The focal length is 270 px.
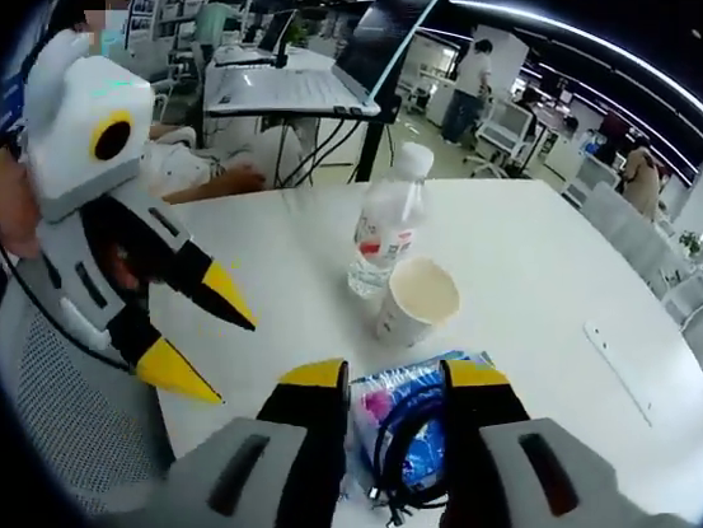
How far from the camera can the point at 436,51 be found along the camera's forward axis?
11.524ft

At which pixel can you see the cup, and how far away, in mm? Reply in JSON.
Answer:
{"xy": [415, 300], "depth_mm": 222}

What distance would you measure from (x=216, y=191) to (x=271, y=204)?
11.56 inches

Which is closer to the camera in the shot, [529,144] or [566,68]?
[529,144]

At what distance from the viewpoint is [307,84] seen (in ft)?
1.36

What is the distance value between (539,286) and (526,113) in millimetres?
2609

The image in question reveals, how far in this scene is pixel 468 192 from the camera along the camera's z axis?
0.56 meters

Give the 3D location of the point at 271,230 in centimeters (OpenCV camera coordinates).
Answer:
(-11.1, -4.3, 35.6)

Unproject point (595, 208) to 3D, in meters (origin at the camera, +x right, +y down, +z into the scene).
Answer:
(0.969, -0.204, 0.727)

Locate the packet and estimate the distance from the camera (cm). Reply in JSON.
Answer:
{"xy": [425, 456], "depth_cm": 18.2}

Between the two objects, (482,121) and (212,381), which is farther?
(482,121)

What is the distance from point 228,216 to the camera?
0.36 metres

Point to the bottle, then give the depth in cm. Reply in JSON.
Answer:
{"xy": [383, 239], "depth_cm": 24.0}

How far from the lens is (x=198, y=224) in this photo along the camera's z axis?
334 mm

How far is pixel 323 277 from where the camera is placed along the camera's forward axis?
0.32 metres

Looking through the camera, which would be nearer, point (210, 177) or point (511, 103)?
point (210, 177)

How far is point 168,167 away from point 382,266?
22.74 inches

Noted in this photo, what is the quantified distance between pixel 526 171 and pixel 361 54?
4.12 metres

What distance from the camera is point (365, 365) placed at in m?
0.25

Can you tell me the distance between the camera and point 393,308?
0.23 metres
